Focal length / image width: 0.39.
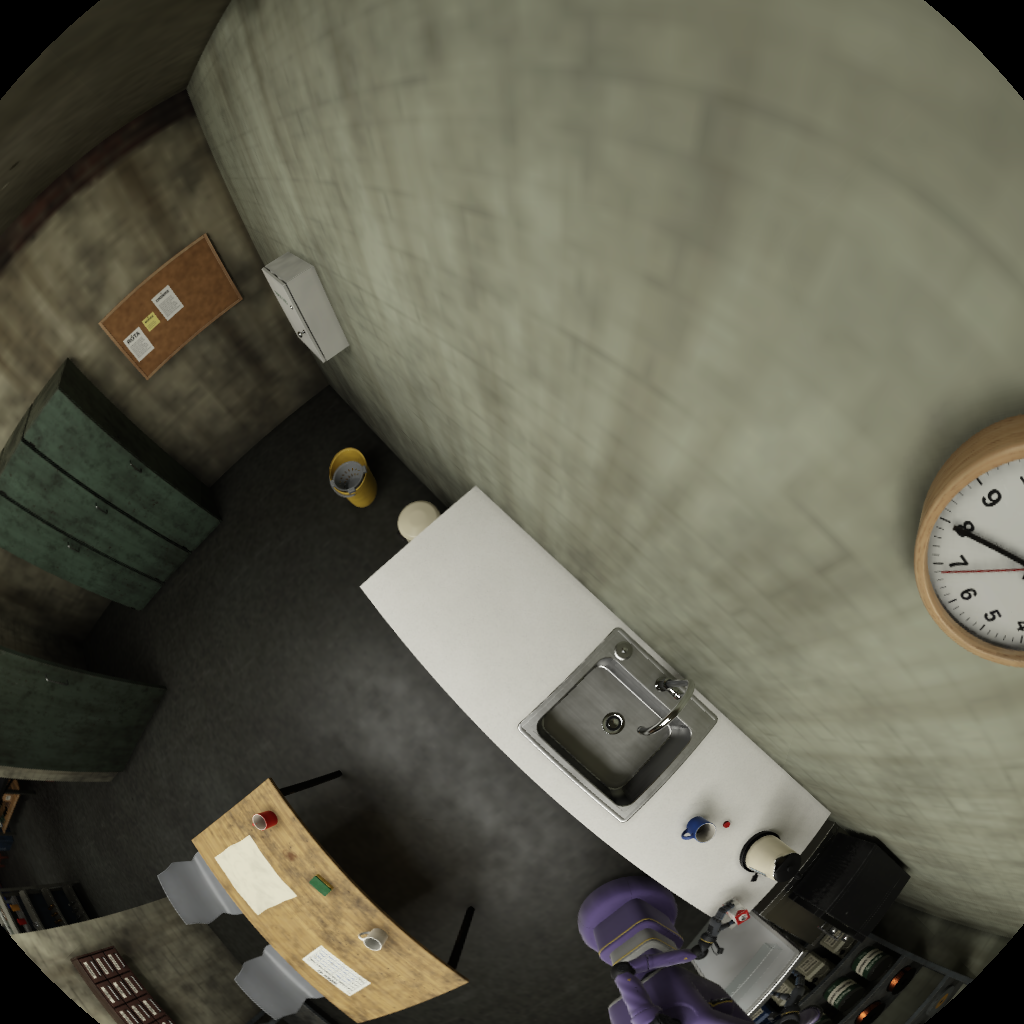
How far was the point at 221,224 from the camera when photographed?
1555 millimetres

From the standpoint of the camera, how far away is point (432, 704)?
6.781 feet

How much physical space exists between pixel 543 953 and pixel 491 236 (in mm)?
3191

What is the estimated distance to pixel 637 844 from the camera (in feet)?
3.231

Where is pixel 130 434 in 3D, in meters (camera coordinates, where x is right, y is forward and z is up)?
(-2.606, 1.774, 0.529)

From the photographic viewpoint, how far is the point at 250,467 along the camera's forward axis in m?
2.874

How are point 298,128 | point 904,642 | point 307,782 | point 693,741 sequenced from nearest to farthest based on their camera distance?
point 904,642
point 298,128
point 693,741
point 307,782

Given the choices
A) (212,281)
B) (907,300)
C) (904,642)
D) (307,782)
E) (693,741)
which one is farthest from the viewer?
(212,281)

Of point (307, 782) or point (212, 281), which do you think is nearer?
point (307, 782)

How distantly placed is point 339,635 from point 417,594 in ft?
3.955

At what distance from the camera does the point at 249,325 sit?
2.241 metres

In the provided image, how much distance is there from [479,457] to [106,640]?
162.70 inches

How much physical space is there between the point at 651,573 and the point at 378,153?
1092mm

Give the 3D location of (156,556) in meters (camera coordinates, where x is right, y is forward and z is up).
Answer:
(-2.824, 2.239, -0.354)

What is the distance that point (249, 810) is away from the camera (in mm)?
1164

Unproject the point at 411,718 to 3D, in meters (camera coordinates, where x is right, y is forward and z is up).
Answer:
(-0.582, 2.033, -1.196)

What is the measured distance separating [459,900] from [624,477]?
99.32 inches

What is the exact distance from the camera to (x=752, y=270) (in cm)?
27.7

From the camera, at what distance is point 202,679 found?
211.5 cm

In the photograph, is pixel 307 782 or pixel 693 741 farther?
pixel 307 782

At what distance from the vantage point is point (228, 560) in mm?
2515

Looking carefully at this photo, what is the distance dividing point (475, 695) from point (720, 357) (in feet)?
4.096

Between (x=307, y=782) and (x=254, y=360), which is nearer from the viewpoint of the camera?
(x=307, y=782)
